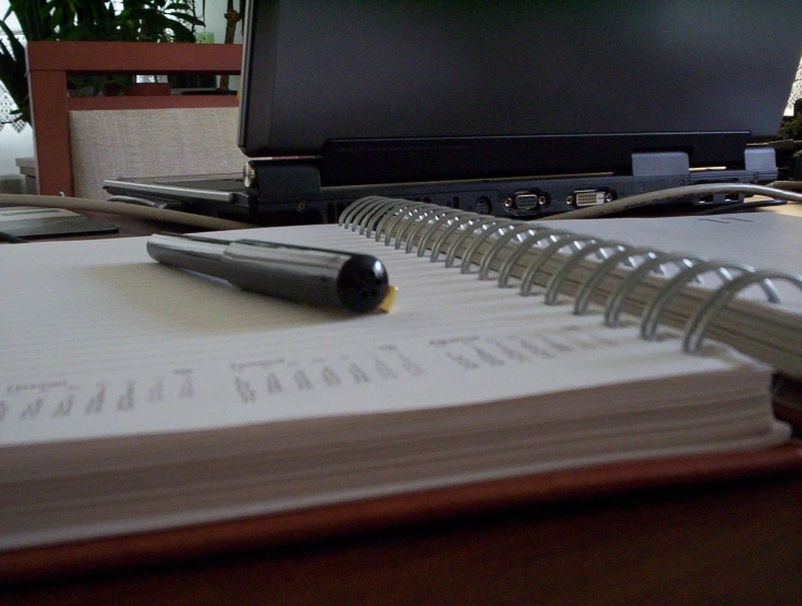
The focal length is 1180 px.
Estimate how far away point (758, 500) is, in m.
0.515
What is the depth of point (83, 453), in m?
0.485
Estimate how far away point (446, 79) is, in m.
0.952
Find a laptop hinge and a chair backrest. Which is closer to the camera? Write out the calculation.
Laptop hinge: at (282, 178), depth ~ 91.7 cm
Chair backrest: at (128, 119), depth ~ 163.4 cm
Comparison: 91.7 < 163.4
Closer: laptop hinge
